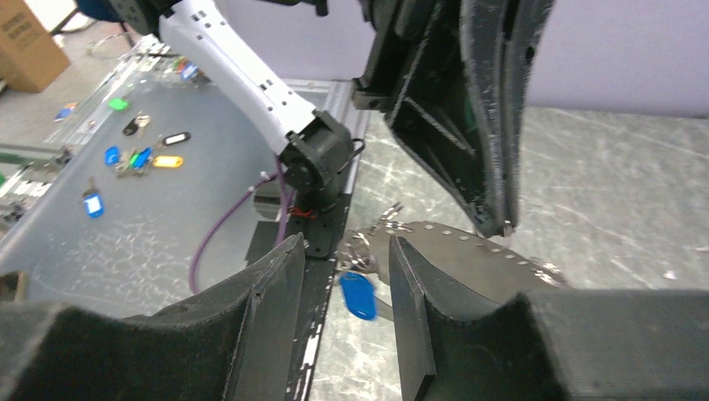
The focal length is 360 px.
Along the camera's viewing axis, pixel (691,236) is 0.499 meters out.
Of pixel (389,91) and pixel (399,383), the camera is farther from pixel (399,383).
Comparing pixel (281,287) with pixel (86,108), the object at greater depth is pixel (86,108).
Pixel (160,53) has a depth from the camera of 0.816 meters.
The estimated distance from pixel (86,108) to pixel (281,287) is 0.835 meters.
